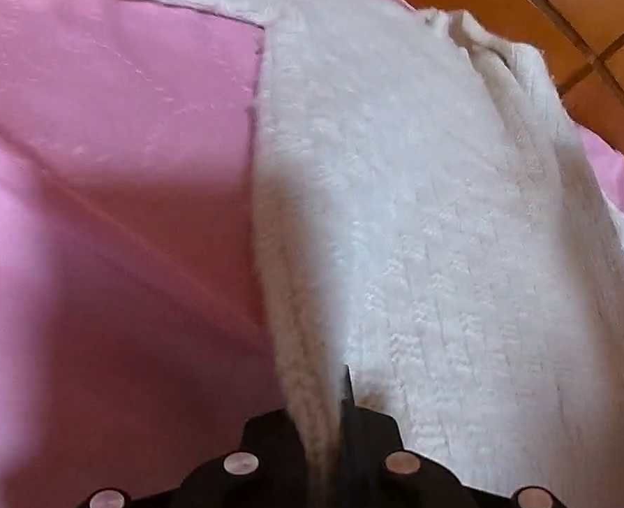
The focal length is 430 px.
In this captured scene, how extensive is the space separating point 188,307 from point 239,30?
8.37 inches

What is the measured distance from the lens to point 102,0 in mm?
219

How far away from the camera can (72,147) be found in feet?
0.539

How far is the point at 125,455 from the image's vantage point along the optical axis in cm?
11.9

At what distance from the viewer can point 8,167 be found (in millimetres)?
142

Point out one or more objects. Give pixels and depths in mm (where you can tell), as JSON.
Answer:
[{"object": "pink sheet", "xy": [0, 226], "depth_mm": 131}, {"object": "white ribbed knit garment", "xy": [440, 226]}]

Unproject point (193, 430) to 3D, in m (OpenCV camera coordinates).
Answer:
(-0.041, 0.061, 0.136)

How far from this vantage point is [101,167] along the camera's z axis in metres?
0.168

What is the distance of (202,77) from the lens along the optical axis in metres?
0.228

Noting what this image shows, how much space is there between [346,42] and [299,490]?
0.302m

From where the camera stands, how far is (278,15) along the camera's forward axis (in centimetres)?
28.1

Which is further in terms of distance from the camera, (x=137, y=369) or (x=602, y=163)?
(x=602, y=163)

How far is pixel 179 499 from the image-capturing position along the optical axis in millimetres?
65

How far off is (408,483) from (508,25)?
0.685 m

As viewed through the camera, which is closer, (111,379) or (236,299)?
(111,379)

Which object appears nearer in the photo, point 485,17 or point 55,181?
point 55,181

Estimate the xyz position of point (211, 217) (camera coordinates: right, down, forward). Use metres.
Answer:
(-0.044, -0.016, 0.184)

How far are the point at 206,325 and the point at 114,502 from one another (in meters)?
0.094
